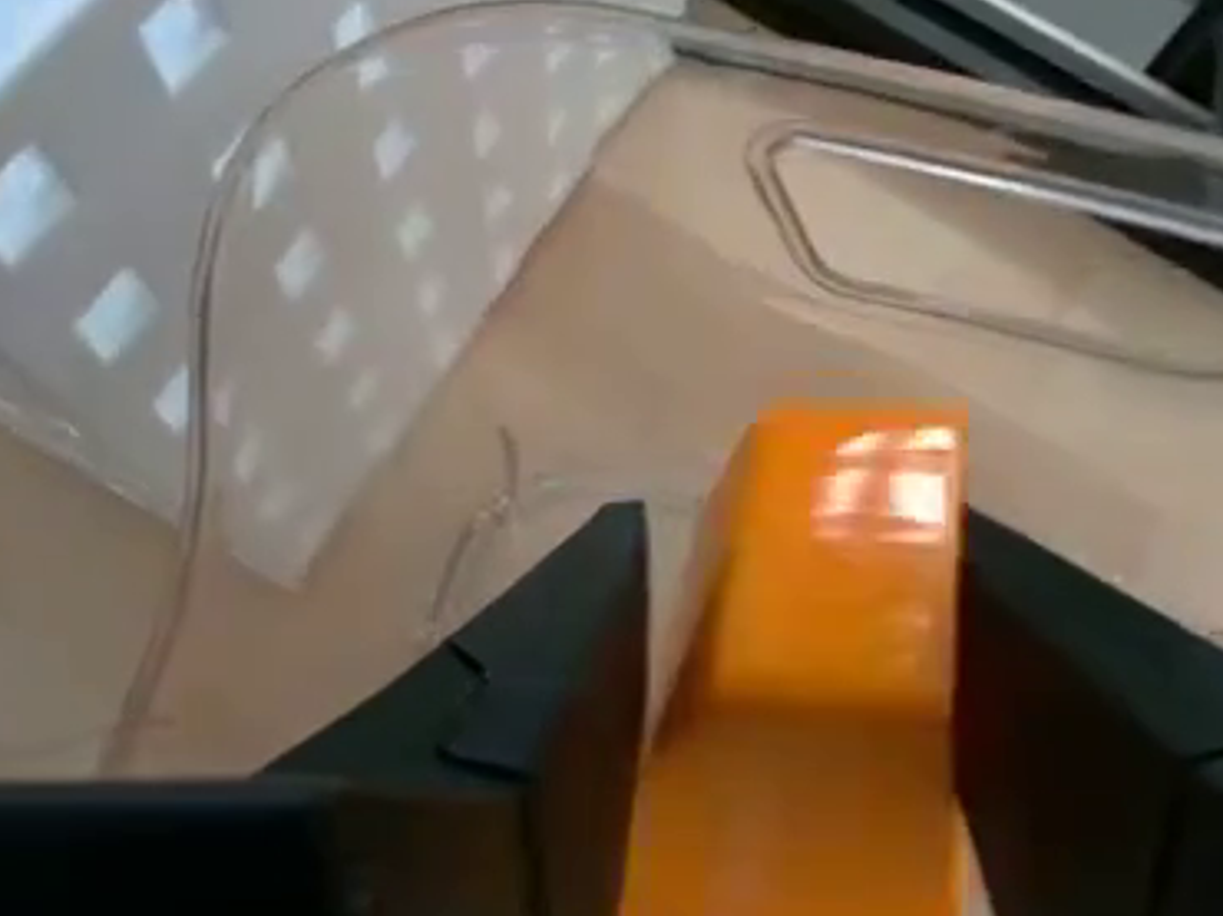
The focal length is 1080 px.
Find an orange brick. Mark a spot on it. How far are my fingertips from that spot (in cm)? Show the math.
Where the fingertips would meet: at (802, 566), depth ≈ 10.9 cm
Orange brick: at (828, 567), depth ≈ 9.0 cm
Ahead = object depth − fingertip depth = 9.0 − 10.9 = -1.9 cm
Right of the fingertips ≈ 0.0 cm
Down from the fingertips ≈ -0.3 cm
Total distance = √(ahead² + right² + down²) = √((-1.9)² + 0.0² + (-0.3)²) = 1.9 cm
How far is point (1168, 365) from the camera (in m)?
0.218
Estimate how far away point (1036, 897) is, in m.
0.078
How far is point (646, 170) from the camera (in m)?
0.224
